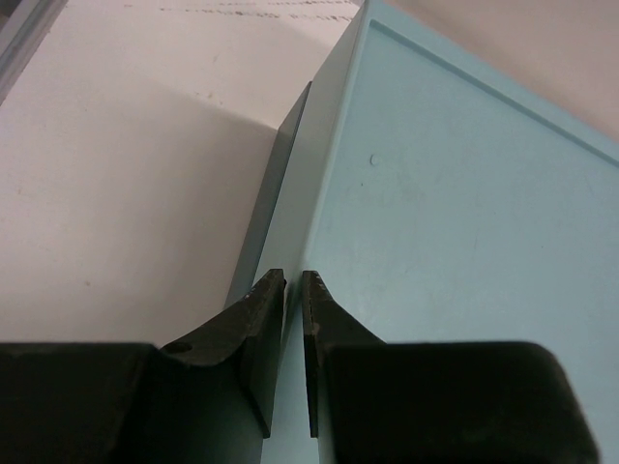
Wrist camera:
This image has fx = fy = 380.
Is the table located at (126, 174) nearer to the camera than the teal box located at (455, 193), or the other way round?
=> The teal box.
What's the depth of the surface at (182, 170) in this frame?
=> About 305mm.
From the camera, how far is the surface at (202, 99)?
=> About 321mm.
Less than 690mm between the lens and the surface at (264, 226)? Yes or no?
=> Yes.
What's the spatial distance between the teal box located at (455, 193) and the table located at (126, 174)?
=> About 239mm.
